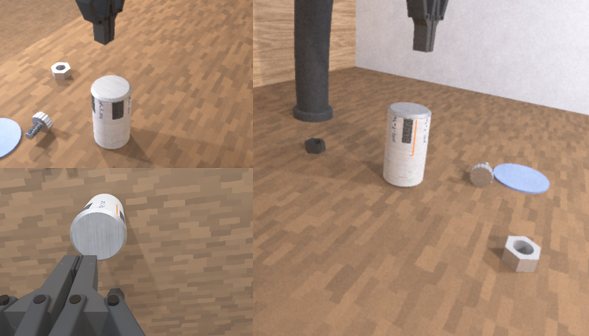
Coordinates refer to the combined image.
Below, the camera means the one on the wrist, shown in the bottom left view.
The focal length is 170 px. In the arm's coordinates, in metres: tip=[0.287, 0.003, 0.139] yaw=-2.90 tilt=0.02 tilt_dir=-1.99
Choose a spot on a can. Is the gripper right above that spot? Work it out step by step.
Can: at (100, 228)
Going straight down, the gripper lands at: (96, 228)
Offset right in the picture ≈ 0.005 m
Offset up in the picture ≈ 0.000 m
Picture right, in the arm's axes = (cos(yaw), sin(yaw)) = (cos(-2.90), sin(-2.90)) = (-0.971, -0.239)
Picture up, in the arm's axes = (-sin(yaw), cos(yaw)) = (0.239, -0.971)
Move = offset right × picture right + offset up × picture up = 0.005 × (-0.971, -0.239) + 0.000 × (0.239, -0.971) = (-0.005, -0.001) m
Target = tip + move = (0.287, 0.003) + (-0.005, -0.001) = (0.282, 0.002) m
Length of the move = √((-0.005)² + (-0.001)²) = 0.005 m
Lined up (within 0.02 m)? 0.005 < 0.02, so yes
